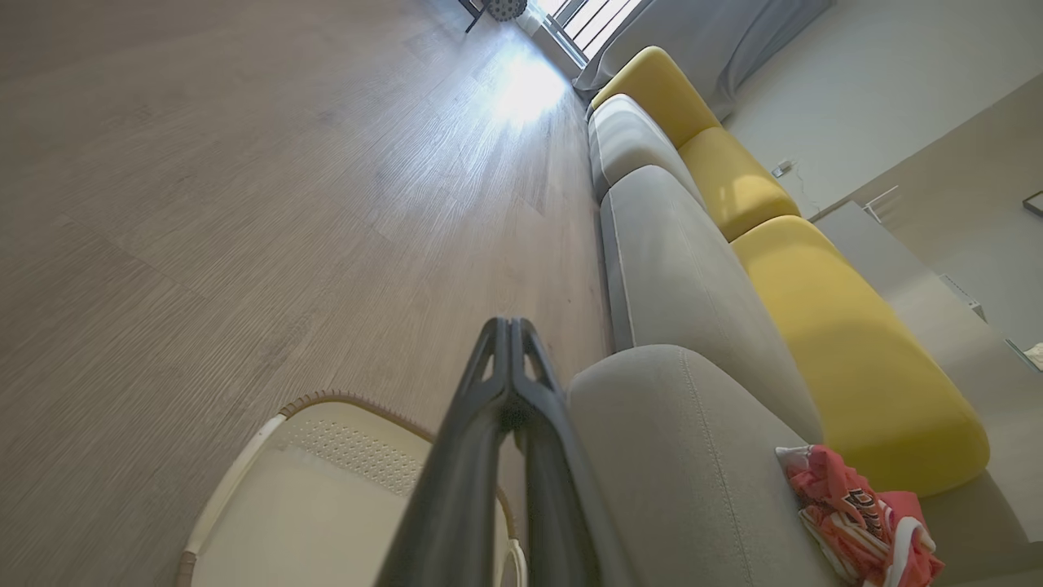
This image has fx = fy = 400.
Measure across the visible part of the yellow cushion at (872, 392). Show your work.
Actual span: about 110.6 cm
Edge pixels: (744, 235), (950, 488)
Span in pixels = sqrt((950 - 744)^2 + (488 - 235)^2) = 326 px
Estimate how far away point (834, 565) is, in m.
0.461
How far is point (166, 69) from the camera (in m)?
0.646
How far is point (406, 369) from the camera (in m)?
0.653
